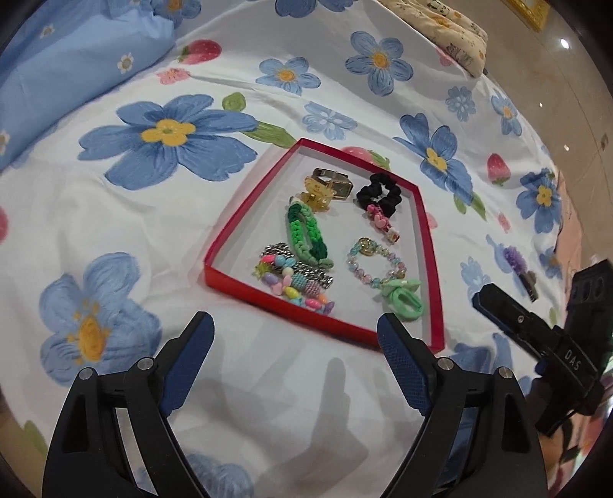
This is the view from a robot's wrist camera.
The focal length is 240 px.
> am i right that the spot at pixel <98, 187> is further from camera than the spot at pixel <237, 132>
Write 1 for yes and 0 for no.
0
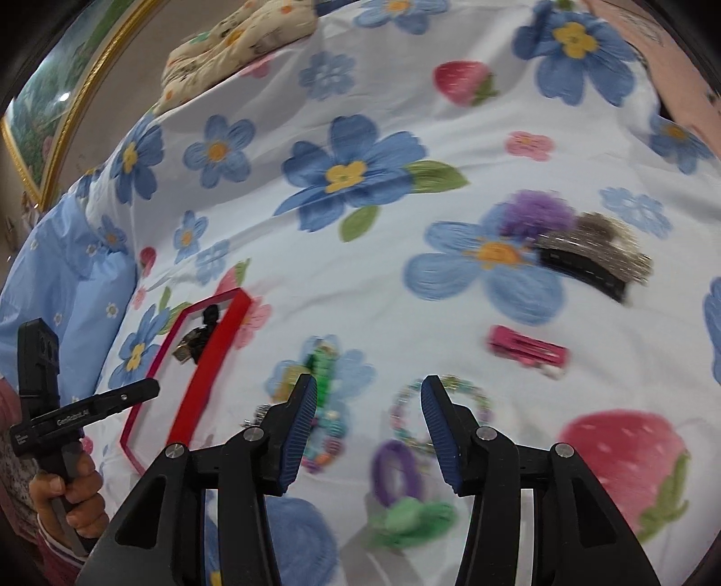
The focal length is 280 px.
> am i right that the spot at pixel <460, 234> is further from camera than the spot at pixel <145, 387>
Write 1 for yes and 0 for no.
1
